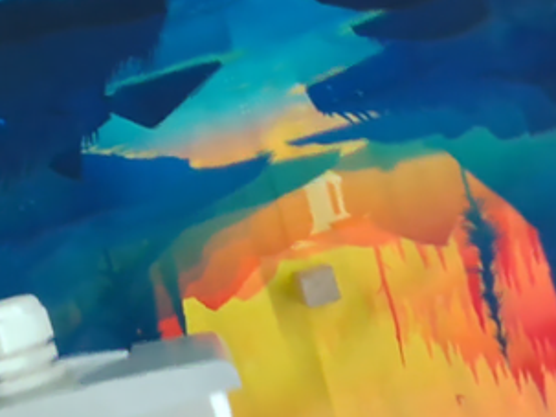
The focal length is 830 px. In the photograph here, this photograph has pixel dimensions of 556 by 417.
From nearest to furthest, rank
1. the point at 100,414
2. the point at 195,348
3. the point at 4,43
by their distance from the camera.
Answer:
1. the point at 100,414
2. the point at 195,348
3. the point at 4,43

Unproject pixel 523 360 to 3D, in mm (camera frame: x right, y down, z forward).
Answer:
(146, 91, 511)

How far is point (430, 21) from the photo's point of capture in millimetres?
505

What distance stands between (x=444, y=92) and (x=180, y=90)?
6.10 inches

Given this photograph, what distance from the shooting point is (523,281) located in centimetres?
51.2

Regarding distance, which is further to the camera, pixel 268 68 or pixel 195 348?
pixel 268 68

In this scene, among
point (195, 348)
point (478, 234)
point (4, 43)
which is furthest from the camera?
point (478, 234)

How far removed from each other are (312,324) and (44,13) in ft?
0.790

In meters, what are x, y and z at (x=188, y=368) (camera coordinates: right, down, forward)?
(-0.033, 0.059, 0.302)

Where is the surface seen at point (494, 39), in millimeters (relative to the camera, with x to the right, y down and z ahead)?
(124, -97, 509)

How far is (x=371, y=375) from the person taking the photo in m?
0.501

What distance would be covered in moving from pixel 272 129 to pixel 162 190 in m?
0.074

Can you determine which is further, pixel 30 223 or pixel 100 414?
pixel 30 223

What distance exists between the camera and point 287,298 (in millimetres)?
496

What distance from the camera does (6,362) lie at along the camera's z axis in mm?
312

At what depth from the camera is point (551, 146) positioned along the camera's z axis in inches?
20.19

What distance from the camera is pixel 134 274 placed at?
19.16 inches

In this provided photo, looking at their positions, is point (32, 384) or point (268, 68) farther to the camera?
point (268, 68)

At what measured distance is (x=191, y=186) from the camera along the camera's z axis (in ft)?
1.606

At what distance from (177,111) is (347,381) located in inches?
7.49

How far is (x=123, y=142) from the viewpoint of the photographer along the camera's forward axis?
0.485 m

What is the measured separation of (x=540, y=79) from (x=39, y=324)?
1.096 feet

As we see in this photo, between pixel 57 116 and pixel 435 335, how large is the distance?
25.9cm
